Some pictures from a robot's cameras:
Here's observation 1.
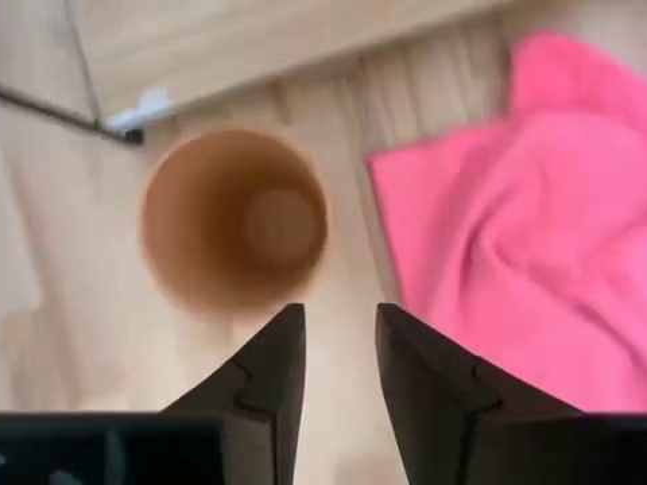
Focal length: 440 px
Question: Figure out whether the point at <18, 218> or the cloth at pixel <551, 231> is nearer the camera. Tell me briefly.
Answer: The cloth at pixel <551, 231>, by the look of it.

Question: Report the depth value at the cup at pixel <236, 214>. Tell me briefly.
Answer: About 0.297 metres from the camera.

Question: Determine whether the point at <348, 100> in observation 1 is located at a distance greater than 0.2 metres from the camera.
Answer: Yes.

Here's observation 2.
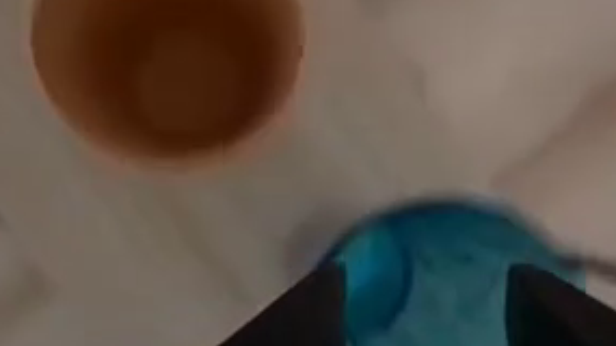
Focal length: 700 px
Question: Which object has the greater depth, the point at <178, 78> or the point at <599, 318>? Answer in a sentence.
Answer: The farther one is the point at <178, 78>.

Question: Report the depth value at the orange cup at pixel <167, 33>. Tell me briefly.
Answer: Roughly 0.339 metres from the viewpoint.

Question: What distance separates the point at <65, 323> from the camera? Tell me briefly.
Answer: 0.378 metres.

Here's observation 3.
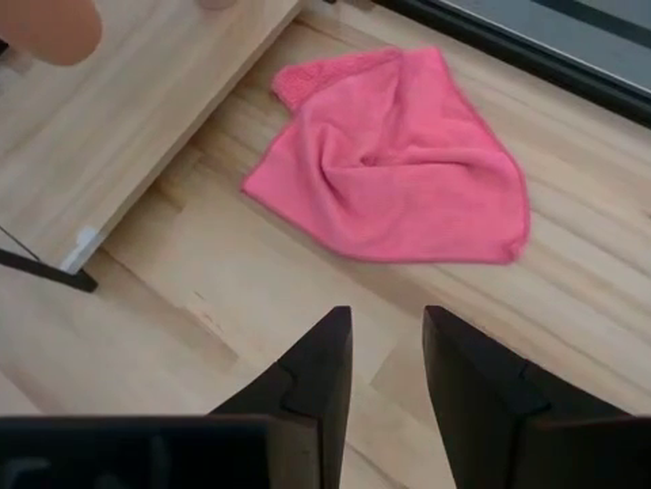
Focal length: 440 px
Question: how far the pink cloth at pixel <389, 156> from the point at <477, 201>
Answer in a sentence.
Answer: That's roughly 0.091 metres.

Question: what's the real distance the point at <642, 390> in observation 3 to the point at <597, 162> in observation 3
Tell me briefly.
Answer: 0.203 metres or so.

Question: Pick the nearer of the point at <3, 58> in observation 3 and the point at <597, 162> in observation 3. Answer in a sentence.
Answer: The point at <597, 162> in observation 3 is nearer the lens.

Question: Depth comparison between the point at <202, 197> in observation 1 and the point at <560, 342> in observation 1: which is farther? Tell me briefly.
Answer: the point at <560, 342> in observation 1

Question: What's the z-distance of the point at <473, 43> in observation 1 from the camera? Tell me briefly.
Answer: 0.295 metres, roughly.

